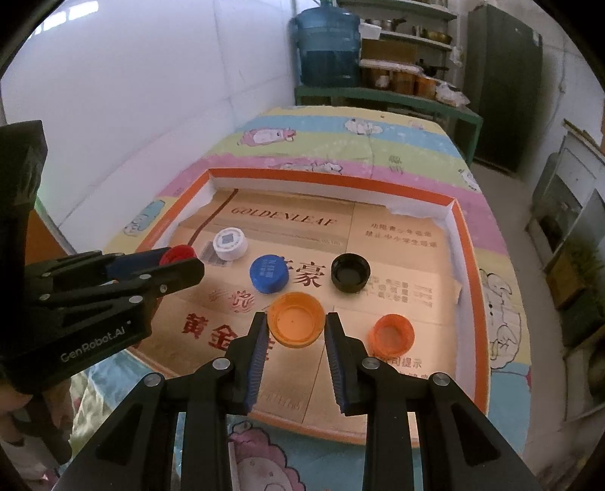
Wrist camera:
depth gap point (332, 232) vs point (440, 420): 17.2 centimetres
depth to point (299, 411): 12.6 centimetres
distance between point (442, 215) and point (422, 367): 16.5 centimetres
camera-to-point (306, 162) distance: 32.2 centimetres
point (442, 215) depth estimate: 21.8 centimetres
